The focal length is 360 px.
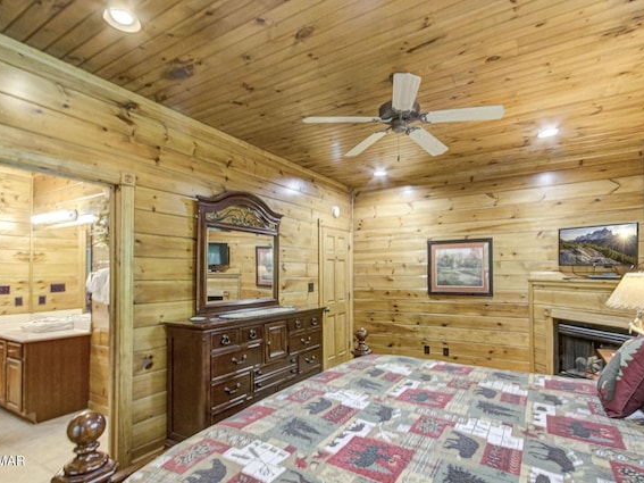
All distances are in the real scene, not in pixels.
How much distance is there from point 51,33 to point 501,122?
3230mm

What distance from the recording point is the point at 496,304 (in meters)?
4.40

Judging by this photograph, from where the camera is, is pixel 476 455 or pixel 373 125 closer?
pixel 476 455

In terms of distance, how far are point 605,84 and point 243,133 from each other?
114 inches

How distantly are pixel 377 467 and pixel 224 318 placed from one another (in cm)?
201

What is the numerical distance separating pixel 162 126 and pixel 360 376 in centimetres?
241

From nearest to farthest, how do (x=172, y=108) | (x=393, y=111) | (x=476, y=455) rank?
1. (x=476, y=455)
2. (x=393, y=111)
3. (x=172, y=108)

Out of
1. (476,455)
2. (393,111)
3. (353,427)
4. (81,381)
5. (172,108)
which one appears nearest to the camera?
(476,455)

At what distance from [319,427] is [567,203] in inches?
160

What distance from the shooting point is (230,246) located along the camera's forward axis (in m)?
3.45

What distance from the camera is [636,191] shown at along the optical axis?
146 inches

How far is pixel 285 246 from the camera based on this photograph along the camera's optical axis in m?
4.20

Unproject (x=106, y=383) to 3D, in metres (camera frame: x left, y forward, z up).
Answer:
(2.17, 3.69, -1.44)

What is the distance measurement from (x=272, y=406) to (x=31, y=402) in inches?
122

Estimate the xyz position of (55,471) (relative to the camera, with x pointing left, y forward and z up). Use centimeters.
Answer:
(196, 271, -169)

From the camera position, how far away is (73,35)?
2.02m

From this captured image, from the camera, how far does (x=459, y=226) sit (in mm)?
4711

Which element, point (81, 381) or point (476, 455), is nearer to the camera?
point (476, 455)

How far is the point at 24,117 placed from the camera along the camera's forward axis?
2.13m

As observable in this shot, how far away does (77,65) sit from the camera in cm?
230

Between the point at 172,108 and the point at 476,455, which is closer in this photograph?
the point at 476,455

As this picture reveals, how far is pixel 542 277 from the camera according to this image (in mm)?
4015

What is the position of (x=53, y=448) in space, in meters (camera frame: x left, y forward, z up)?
(2.19, 3.01, -1.69)
